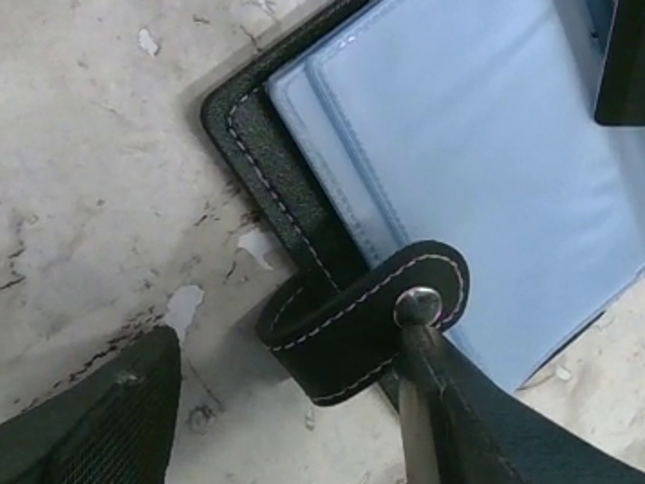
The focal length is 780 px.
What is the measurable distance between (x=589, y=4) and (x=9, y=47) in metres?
0.11

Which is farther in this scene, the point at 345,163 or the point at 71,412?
the point at 345,163

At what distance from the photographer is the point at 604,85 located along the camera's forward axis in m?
0.16

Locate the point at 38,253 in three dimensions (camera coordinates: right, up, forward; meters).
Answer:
(-0.050, -0.002, 0.137)

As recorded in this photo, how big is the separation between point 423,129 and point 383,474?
0.276ft

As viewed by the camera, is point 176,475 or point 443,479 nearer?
point 443,479

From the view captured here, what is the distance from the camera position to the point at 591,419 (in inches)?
8.38

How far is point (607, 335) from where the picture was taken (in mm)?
206

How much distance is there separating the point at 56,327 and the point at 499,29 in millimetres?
102

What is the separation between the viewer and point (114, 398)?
104mm

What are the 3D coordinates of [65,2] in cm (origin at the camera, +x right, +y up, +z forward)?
(-4.2, 3.9, 12.7)

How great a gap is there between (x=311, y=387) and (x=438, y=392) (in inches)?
1.80

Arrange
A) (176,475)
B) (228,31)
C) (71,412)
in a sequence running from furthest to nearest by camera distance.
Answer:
(176,475) > (228,31) > (71,412)

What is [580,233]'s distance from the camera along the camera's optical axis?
0.18 m

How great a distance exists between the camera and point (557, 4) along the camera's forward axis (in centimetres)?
15.8

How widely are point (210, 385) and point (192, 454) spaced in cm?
1.6

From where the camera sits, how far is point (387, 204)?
15.5 centimetres

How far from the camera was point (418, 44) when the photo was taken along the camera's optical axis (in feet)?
0.49

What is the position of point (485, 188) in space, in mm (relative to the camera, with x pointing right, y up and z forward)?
(34, 11, 164)

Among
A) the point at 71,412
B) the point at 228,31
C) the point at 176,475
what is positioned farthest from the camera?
the point at 176,475

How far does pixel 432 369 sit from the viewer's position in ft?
0.39

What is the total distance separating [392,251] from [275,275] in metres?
0.02

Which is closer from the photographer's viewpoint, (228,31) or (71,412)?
(71,412)
